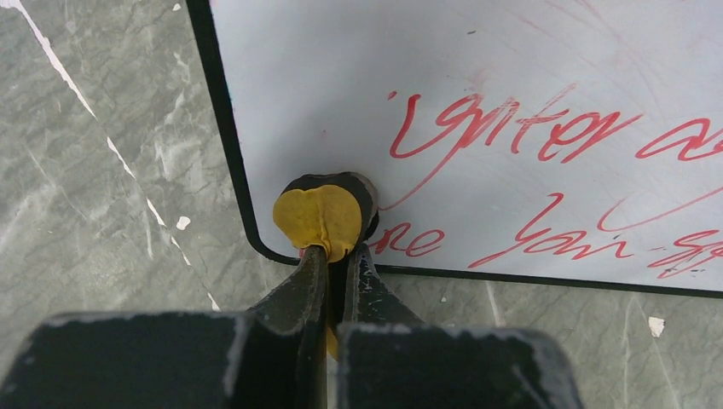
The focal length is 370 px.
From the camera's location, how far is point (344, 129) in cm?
12.8

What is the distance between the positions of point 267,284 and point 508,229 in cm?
11.7

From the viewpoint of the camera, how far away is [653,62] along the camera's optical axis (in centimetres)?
11.0

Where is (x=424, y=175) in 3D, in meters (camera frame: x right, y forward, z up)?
(0.025, 0.144, 0.012)

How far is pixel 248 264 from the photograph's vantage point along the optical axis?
18.2 centimetres

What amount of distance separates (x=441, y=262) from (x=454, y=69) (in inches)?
3.76

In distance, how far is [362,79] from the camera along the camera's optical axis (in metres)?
0.116

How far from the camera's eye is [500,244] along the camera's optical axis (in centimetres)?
17.2

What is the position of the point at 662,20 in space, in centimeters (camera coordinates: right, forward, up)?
(8.3, 10.0, 5.1)

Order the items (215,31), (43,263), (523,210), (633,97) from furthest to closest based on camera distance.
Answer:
(43,263) > (523,210) > (633,97) > (215,31)

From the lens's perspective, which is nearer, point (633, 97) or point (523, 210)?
point (633, 97)

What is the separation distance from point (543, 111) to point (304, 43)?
8.1 centimetres

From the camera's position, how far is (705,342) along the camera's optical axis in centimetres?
18.3

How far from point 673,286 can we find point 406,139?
162 mm

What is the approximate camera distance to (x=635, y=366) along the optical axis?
18.0 centimetres

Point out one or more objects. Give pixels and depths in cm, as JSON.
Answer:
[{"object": "red words", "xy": [511, 128], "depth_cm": 12.8}, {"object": "small yellow-black eraser", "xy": [321, 217], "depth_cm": 12.8}]

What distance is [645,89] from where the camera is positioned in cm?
11.6

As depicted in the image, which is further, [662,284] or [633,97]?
[662,284]
